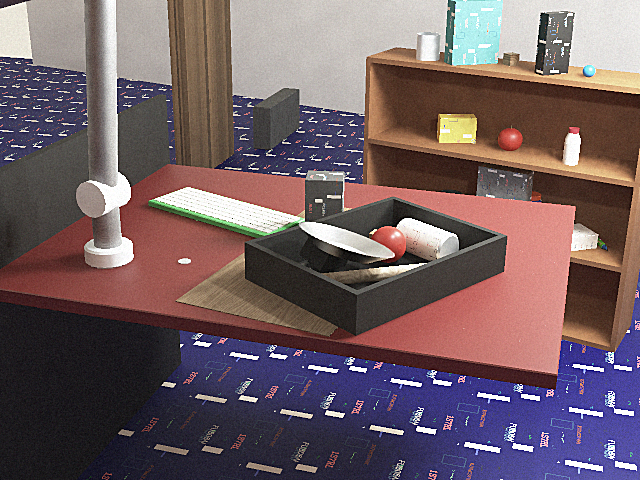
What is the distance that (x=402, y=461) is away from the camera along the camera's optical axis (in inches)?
84.86

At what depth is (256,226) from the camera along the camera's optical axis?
187.2cm

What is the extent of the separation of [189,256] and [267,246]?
0.195 metres

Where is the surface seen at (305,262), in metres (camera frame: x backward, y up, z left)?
(-1.732, -0.044, 0.028)

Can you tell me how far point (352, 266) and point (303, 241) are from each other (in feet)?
0.353

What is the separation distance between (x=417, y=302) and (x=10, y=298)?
0.743 metres

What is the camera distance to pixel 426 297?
156.1cm

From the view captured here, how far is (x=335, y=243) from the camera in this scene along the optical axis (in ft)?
5.419

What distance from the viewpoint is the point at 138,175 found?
2.196 meters

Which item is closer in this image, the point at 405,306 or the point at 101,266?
the point at 405,306

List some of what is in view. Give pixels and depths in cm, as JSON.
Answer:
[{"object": "plate", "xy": [345, 242], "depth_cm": 167.4}, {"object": "keyboard", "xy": [225, 212], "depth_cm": 195.4}]

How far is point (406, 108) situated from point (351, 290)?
1664 millimetres

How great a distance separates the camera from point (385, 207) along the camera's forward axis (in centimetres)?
185.9

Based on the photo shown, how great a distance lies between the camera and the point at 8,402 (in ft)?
5.837

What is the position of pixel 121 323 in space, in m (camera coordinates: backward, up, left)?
(-2.202, -0.209, 0.496)

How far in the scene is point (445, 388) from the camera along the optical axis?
2.470 m

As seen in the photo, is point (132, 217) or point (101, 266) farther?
point (132, 217)

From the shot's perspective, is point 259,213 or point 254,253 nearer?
point 254,253
